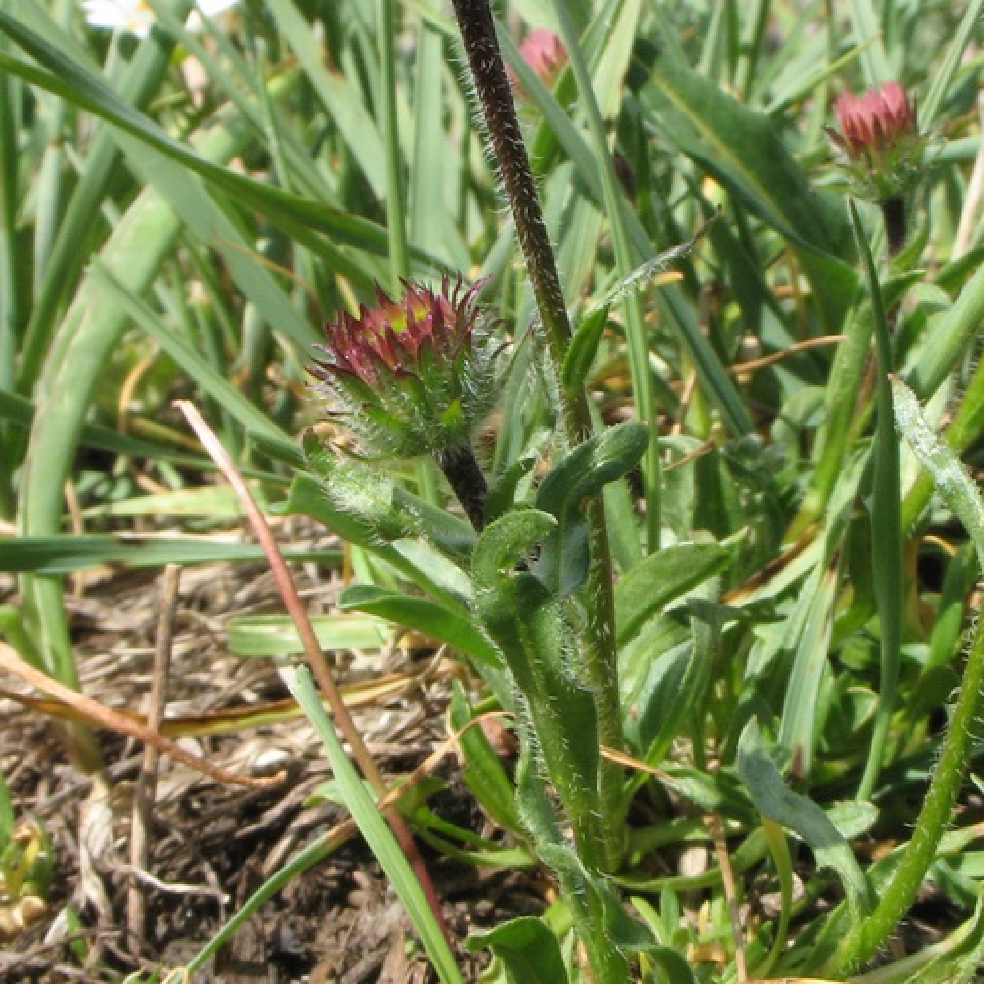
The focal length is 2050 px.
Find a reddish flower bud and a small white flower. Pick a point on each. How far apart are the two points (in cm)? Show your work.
Reddish flower bud: pixel (411, 372), depth ≈ 12.8 cm
Small white flower: pixel (135, 6), depth ≈ 22.7 cm
Offset in the image plane ≈ 5.8 cm
Depth offset = 22.7 - 12.8 = 9.9 cm
Total distance = sqrt(offset in the image plane^2 + depth offset^2) = sqrt(5.8^2 + 9.9^2) = 11.5 cm
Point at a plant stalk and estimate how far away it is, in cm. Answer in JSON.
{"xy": [540, 282], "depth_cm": 13.2}
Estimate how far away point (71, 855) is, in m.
0.17
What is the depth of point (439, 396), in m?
0.13
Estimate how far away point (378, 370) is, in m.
0.13
